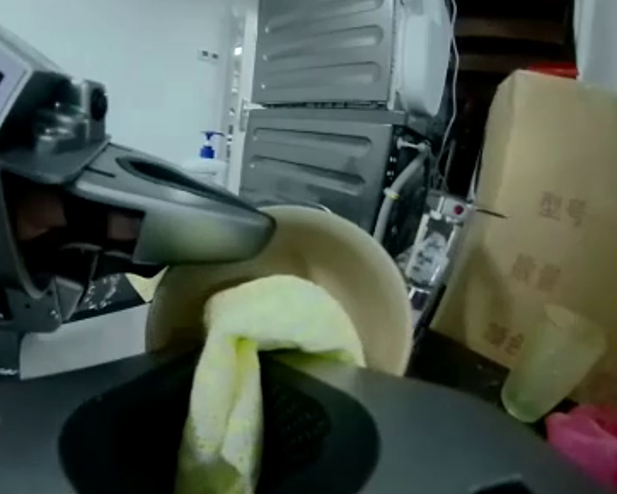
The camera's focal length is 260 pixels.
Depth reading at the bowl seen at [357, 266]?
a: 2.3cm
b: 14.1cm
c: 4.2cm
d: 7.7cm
b: 14.1cm
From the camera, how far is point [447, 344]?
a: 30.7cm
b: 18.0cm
a: 30.7cm
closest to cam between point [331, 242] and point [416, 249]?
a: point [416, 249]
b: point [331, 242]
b: point [331, 242]
